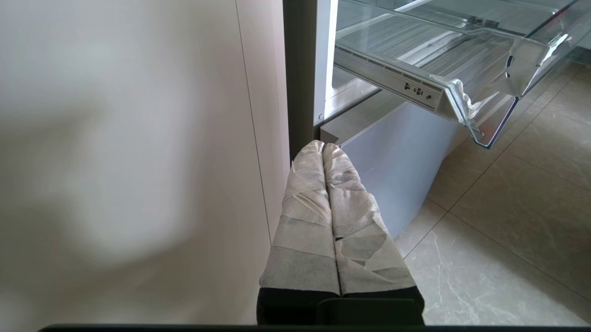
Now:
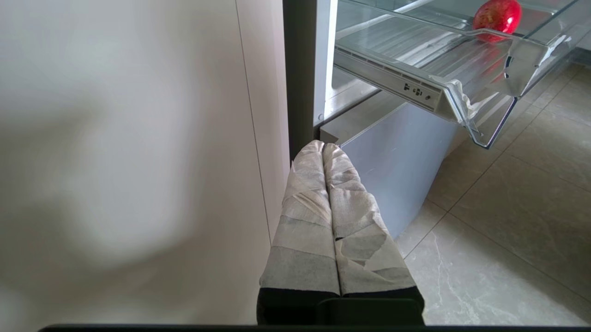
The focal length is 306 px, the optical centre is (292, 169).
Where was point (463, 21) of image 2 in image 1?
[464, 20]
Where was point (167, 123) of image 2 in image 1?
[167, 123]
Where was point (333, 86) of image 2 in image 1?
[333, 86]
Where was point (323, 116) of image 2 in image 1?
[323, 116]
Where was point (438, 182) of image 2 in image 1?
[438, 182]
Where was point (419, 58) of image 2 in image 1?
[420, 58]
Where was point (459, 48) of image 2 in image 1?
[459, 47]
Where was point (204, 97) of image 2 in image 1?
[204, 97]
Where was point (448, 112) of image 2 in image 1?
[449, 111]
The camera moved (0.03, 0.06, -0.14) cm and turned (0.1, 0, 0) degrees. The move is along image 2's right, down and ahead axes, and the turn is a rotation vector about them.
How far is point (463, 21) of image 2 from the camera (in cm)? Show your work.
Match in image 1: (464, 20)
Lens distortion: small
Without the rotation = (464, 20) rotated by (-0.1, 0, 0) degrees = (464, 21)
Parallax in x = 464 - 463 = 1 px, too small to triangulate
Estimated depth ~ 73.0 cm
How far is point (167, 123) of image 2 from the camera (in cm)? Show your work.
Match in image 1: (167, 123)
Lens distortion: small
Without the rotation = (167, 123) rotated by (-0.1, 0, 0) degrees = (167, 124)
Parallax in y = 124 - 123 = 1 px, too small to triangulate
Estimated depth ~ 36.1 cm
